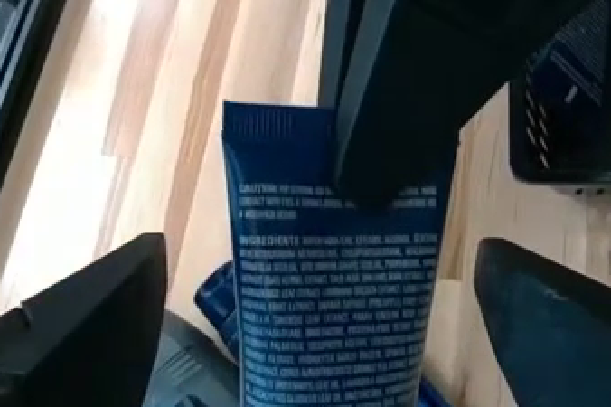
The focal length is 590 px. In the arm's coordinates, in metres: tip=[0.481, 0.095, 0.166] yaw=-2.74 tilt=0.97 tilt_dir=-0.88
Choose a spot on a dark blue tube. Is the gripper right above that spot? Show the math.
Dark blue tube: at (338, 313)
Going straight down, the gripper lands at: (323, 273)
Offset right in the picture: about 0.003 m
Offset up in the picture: about -0.010 m
Picture right, in the arm's axes = (cos(yaw), sin(yaw)) = (cos(-2.74), sin(-2.74)) = (-0.920, -0.391)
Picture up, in the arm's axes = (-sin(yaw), cos(yaw)) = (0.391, -0.920)
Move = offset right * picture right + offset up * picture up = 0.003 * (-0.920, -0.391) + (-0.010) * (0.391, -0.920) = (-0.007, 0.008) m
New position = tip + move = (0.481, 0.095) + (-0.007, 0.008) = (0.474, 0.103) m
Length of the move = sqrt((-0.007)^2 + 0.008^2) = 0.011 m
Lined up (within 0.02 m)? 0.011 < 0.02, so yes
